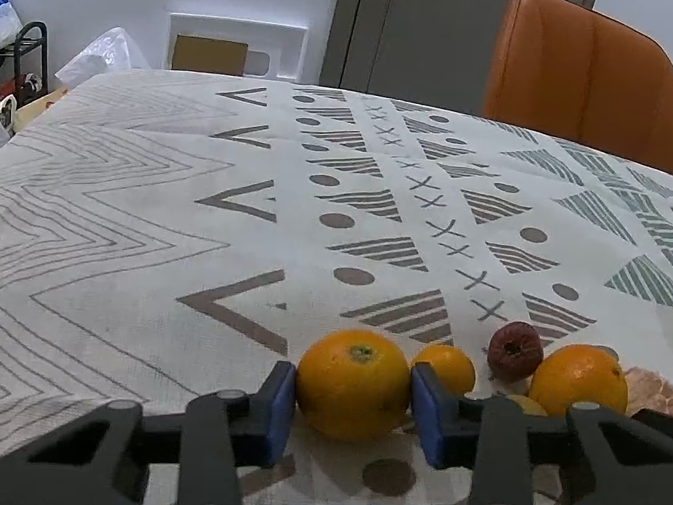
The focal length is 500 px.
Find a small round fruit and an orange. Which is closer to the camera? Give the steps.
Small round fruit: pixel (452, 366), depth: about 17.3 cm
Orange: pixel (352, 381), depth: about 13.6 cm
Comparison: 13.6 < 17.3
Answer: orange
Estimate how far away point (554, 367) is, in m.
0.173
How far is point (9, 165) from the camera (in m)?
0.240
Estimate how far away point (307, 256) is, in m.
0.227
